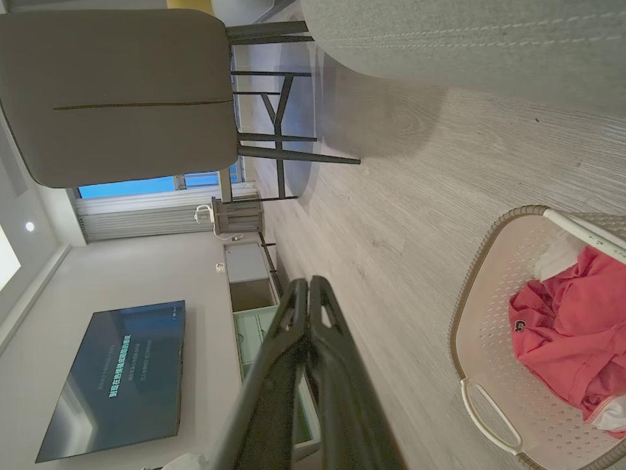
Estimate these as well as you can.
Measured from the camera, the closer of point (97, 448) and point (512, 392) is point (512, 392).
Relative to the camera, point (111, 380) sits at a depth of 7ft.
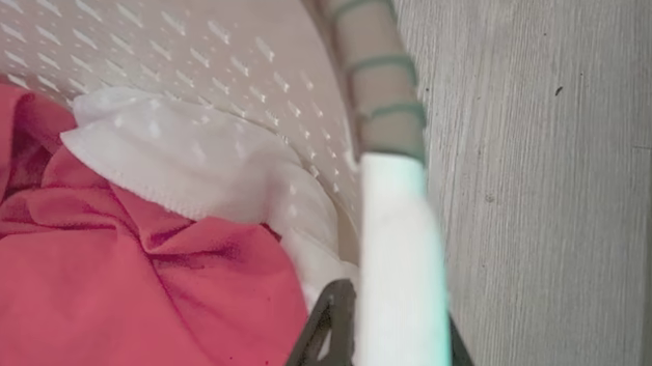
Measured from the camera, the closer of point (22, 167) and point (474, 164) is point (22, 167).
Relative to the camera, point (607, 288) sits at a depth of 1ft.
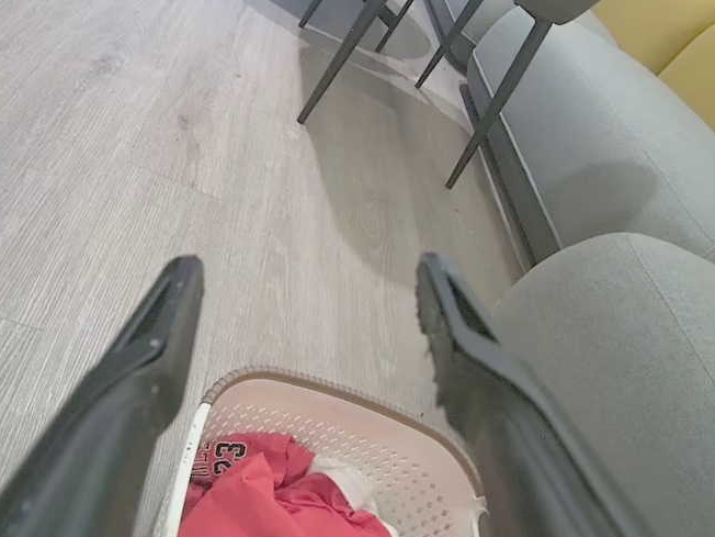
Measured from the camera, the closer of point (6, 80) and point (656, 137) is point (6, 80).
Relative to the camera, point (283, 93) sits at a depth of 4ft.
